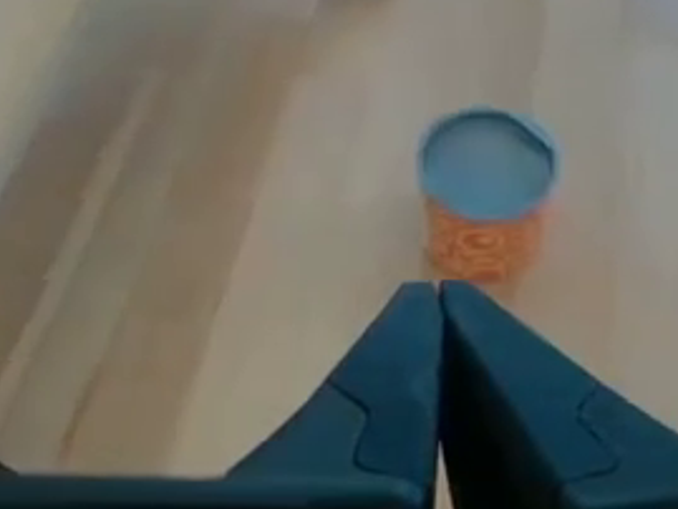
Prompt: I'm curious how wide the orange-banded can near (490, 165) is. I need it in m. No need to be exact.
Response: 0.06 m or so.

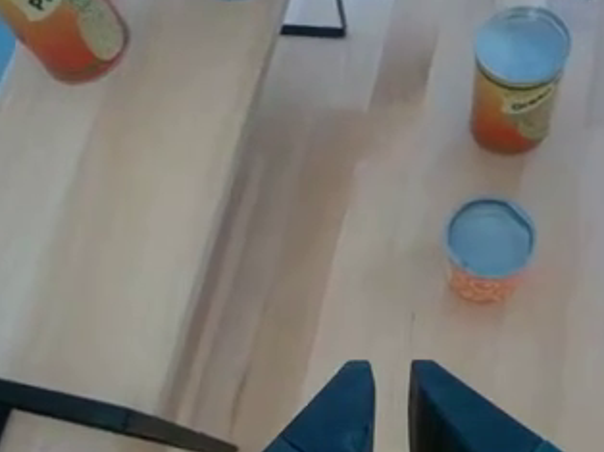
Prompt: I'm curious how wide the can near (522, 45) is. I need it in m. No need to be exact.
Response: 0.06 m or so.

